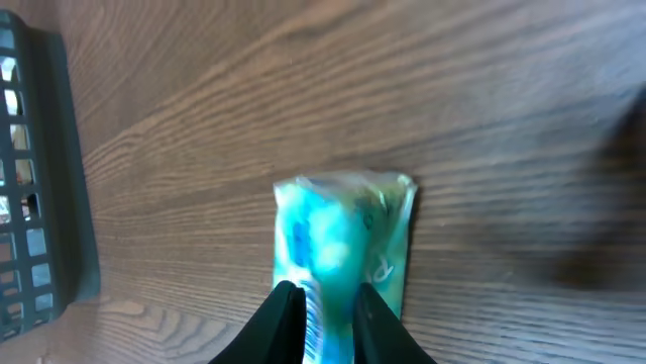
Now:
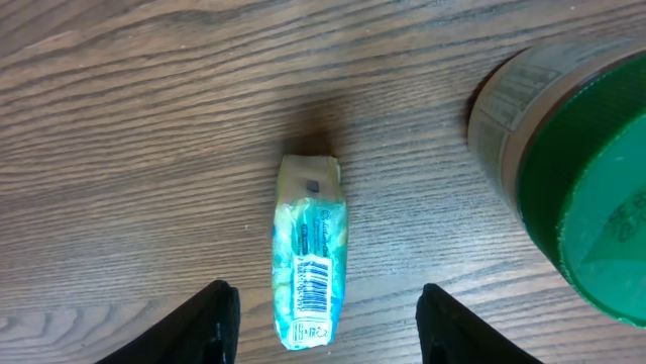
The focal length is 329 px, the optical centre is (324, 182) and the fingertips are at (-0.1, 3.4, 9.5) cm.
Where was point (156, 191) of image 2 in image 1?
[250, 203]
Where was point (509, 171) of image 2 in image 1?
out of view
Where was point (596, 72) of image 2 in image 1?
out of view
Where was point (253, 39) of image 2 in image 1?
[349, 47]
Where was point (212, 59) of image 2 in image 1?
[311, 70]
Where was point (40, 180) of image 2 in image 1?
[184, 184]
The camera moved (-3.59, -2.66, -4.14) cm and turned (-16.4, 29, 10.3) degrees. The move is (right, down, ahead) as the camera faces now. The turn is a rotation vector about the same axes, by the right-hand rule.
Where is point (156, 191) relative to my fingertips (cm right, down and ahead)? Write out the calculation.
In image 1: (250, 203)
Lens distortion: small
With the camera's turn undone = (250, 203) rotated by (16.4, -29, -10.3) degrees = (24, 134)
Parallax in x = 24 - 156 = -132 px
Pixels from centre = 24 - 324 = -300 px
Depth = (focal length * move right - pixels from centre * move ahead) / parallax = (329 * (-3.59) - (-300) * (-4.14)) / (-132) = (-1181.11 - 1242) / (-132) = -2423.11 / (-132) = 18.4 cm
Right of the camera = (x - centre x) * depth / focal length = (156 - 324) * 18.4 / 329 = -9.4 cm
Down from the camera = (y - centre y) * depth / focal length = (191 - 182) * 18.4 / 329 = 0.5 cm
From the fingertips = (right, down, depth) - fingertips = (-9.4, 0.5, 18.4) - (-0.1, 3.4, 9.5) = (-9.3, -2.9, 8.9) cm
Between the fingers? no
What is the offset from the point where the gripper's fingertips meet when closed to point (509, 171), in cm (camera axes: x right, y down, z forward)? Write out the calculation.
In image 1: out of view, so can't triangulate
Depth by eye ~ 9.7 cm
Right of the camera = (x - centre x) * depth / focal length = (509 - 324) * 9.7 / 329 = 5.5 cm
Down from the camera = (y - centre y) * depth / focal length = (171 - 182) * 9.7 / 329 = -0.3 cm
From the fingertips = (right, down, depth) - fingertips = (5.5, -0.3, 9.7) - (-0.1, 3.4, 9.5) = (5.6, -3.7, 0.2) cm
Between the fingers? no
